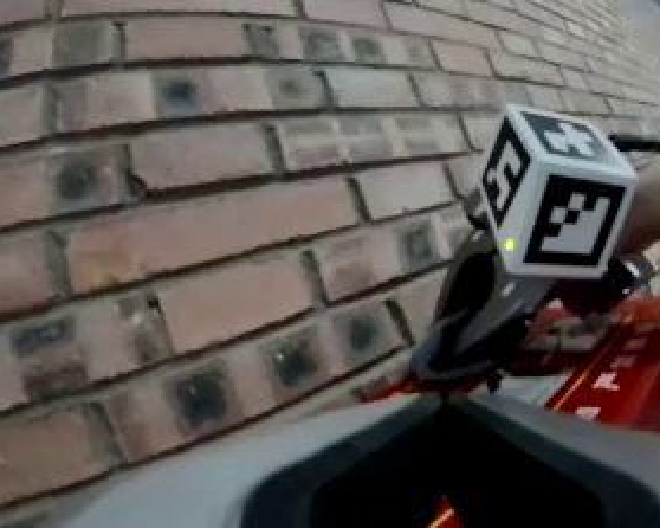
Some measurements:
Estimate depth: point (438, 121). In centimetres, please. That's 39.2 centimetres.
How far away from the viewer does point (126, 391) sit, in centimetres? 24.1 centimetres.
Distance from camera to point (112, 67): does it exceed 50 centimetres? no
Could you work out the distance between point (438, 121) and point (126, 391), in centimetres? Estimated: 40.4 centimetres.
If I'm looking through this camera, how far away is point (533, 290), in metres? Point (533, 290) sits about 0.189 metres away.
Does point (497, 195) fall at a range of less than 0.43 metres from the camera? yes
